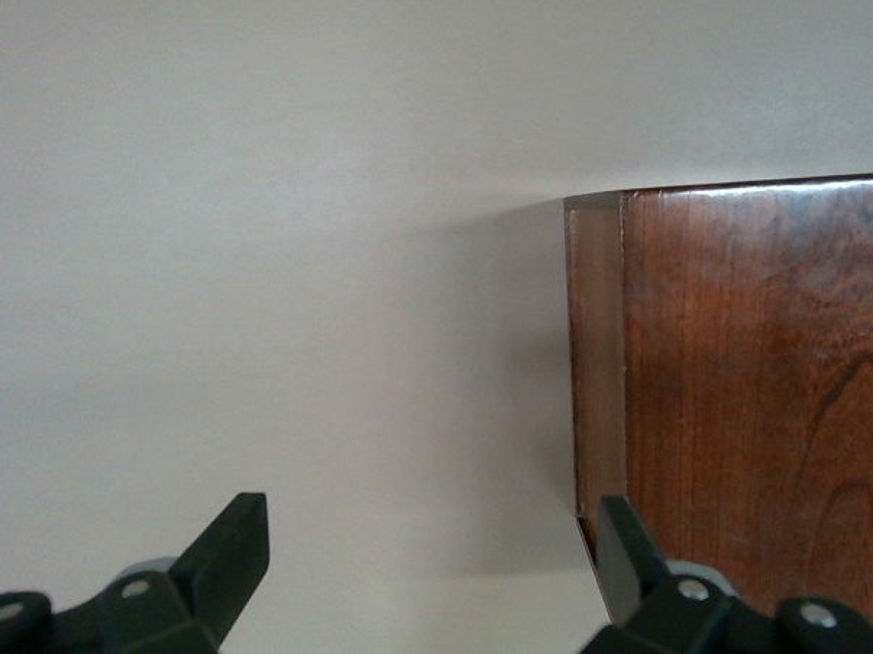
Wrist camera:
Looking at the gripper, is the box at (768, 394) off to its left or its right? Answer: Right
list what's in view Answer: glossy brown wooden box-like piece, plain pale surface, black gripper fingers
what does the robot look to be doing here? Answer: unclear, gripper is open near a wooden piece
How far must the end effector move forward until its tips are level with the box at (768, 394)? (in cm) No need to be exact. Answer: Approximately 20 cm
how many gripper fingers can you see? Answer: two
